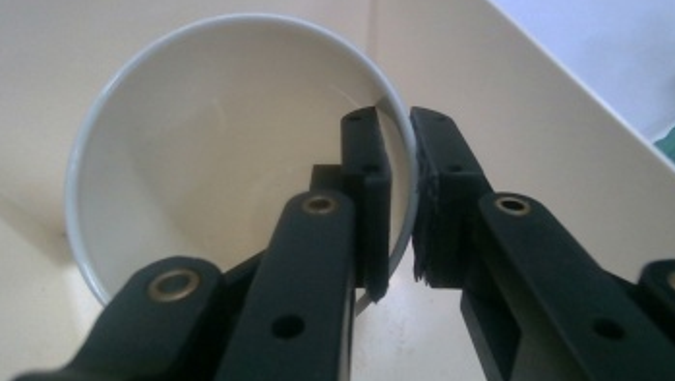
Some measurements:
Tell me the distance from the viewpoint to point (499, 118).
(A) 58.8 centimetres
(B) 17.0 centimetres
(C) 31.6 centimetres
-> B
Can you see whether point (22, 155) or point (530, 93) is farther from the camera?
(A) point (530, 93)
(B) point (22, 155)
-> B
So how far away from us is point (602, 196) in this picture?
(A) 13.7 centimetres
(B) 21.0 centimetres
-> A
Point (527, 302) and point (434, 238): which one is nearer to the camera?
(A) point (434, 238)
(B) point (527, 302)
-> B
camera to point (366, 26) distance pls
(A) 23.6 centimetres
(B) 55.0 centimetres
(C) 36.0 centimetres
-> A
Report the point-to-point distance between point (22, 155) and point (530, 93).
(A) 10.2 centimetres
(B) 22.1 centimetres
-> B
